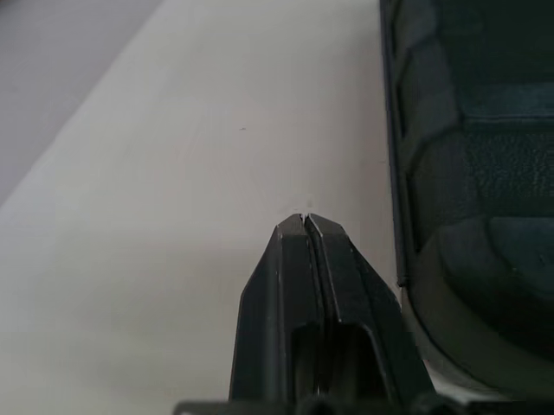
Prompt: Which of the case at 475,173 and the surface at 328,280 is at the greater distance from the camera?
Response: The case at 475,173

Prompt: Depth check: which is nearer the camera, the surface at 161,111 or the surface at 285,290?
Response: The surface at 285,290

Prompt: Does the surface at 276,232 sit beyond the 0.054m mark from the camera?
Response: Yes

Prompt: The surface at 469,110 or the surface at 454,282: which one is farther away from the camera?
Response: The surface at 469,110

